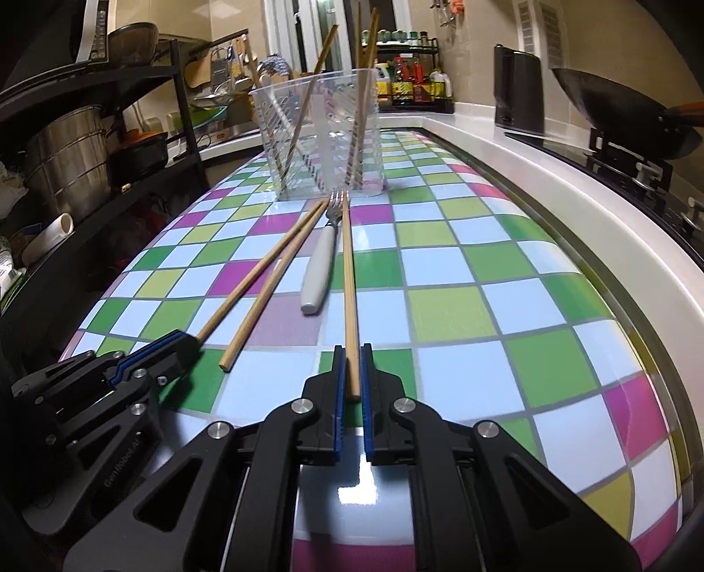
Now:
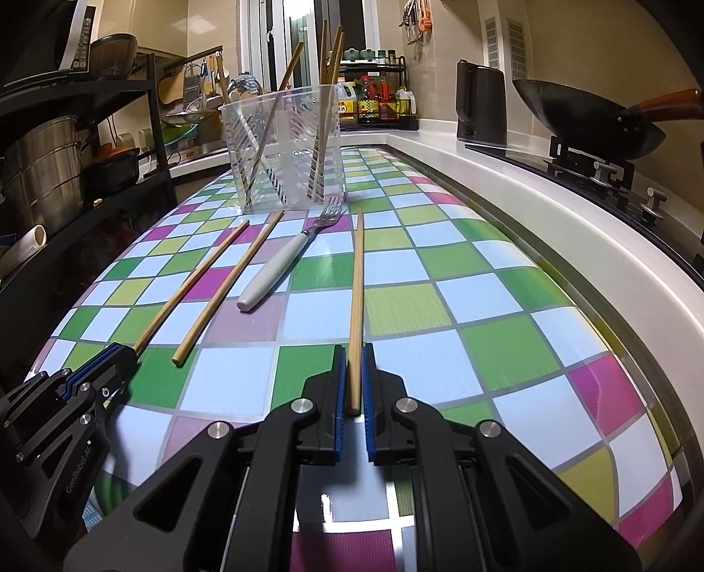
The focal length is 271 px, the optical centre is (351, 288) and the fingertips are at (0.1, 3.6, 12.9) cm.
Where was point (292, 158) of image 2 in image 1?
[328, 141]
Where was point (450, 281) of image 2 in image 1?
[495, 285]
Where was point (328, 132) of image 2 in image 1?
[366, 117]
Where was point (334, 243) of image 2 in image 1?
[374, 236]
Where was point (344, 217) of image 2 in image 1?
[384, 207]
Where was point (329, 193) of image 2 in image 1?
[368, 180]
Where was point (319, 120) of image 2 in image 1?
[357, 105]
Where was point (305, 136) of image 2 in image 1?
[338, 118]
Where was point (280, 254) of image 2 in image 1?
[320, 248]
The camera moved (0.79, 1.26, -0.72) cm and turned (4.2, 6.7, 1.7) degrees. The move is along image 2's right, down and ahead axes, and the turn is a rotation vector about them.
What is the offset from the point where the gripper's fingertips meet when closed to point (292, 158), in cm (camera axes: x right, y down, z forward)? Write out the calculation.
Match in image 1: (328, 141)
Lens distortion: too large to triangulate
Depth ~ 29.7 cm
Right of the camera ~ -7.2 cm
Down from the camera ~ -15.9 cm
Offset = (right, down, depth) - fingertips = (-7.2, -15.9, 29.7) - (0.1, 3.6, 12.9) = (-7.3, -19.5, 16.8) cm
Between the fingers? no
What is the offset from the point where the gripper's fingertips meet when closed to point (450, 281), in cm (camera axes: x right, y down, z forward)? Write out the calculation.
Match in image 1: (495, 285)
Lens distortion: significant, but it mostly cancels in the depth
With the camera's turn undone = (495, 285) rotated by (-4.2, -6.7, -1.7) degrees = (457, 301)
Parallax in y = 301 - 281 = 20 px
Pixels from centre = 301 - 288 = 13 px
Depth = (focal length * move down - pixels from centre * move ahead) / parallax = (271 * 1.26 - 13 * (-0.72)) / 20 = (341.46 - (-9.36)) / 20 = 350.82 / 20 = 17.5 cm
Right of the camera ~ 6.7 cm
Down from the camera ~ -0.5 cm
Offset = (right, down, depth) - fingertips = (6.7, -0.5, 17.5) - (0.1, 3.6, 12.9) = (6.6, -4.1, 4.6) cm
Between the fingers? no
